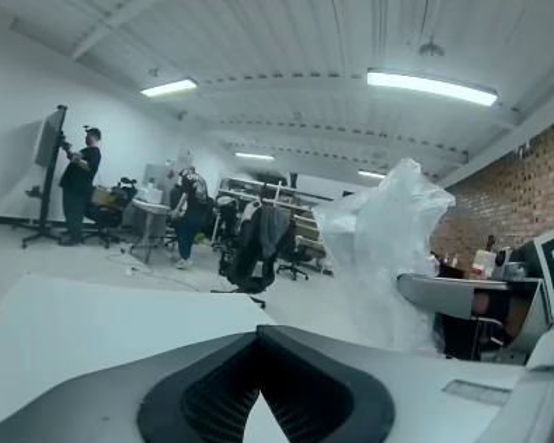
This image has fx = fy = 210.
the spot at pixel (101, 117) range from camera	253.0 cm
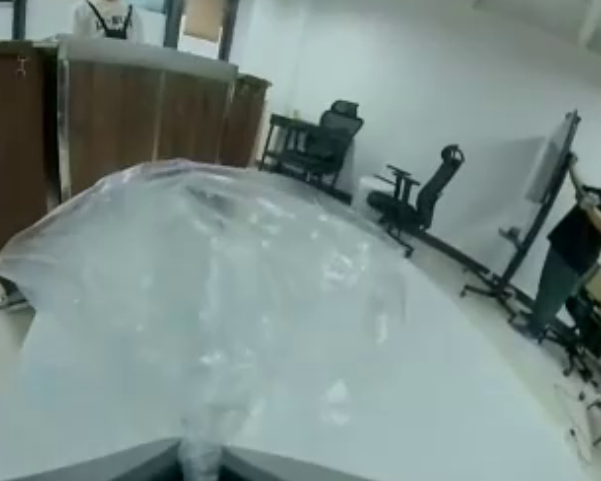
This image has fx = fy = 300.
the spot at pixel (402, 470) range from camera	20.9 cm
